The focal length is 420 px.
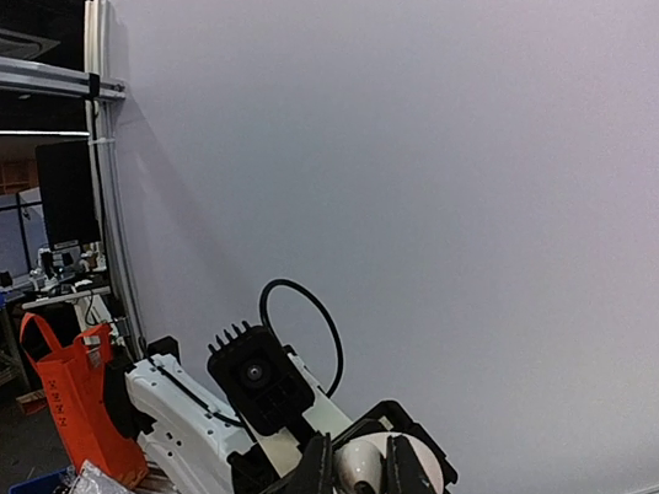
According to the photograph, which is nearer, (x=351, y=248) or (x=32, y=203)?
(x=351, y=248)

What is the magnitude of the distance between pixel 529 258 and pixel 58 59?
14.242ft

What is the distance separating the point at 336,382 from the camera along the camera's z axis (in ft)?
1.882

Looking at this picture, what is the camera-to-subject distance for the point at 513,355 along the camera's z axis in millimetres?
525

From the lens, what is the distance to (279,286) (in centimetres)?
57.6

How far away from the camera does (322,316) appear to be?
571 mm

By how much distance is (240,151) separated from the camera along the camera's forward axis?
549 mm

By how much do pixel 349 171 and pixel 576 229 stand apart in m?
0.304

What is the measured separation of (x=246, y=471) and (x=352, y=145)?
388mm

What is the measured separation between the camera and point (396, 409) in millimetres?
213

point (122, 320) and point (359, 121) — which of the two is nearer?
point (359, 121)

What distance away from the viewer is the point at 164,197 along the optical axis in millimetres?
587

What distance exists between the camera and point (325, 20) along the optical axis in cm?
49.1

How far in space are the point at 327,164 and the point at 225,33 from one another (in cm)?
23.9

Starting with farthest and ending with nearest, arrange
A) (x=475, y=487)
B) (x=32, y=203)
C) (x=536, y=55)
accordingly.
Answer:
(x=32, y=203)
(x=475, y=487)
(x=536, y=55)

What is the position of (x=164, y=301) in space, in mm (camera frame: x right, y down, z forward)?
(-260, 86, 622)

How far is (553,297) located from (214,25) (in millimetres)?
599

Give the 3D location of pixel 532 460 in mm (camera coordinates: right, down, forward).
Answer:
(315, 339, 548)

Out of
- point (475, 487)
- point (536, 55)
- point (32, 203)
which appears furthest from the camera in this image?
point (32, 203)

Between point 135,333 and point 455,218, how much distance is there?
1.702 ft

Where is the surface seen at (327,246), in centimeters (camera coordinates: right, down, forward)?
(-0.2, -0.1, 54.9)

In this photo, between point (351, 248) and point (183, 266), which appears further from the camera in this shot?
point (183, 266)

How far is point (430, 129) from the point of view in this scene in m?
0.493
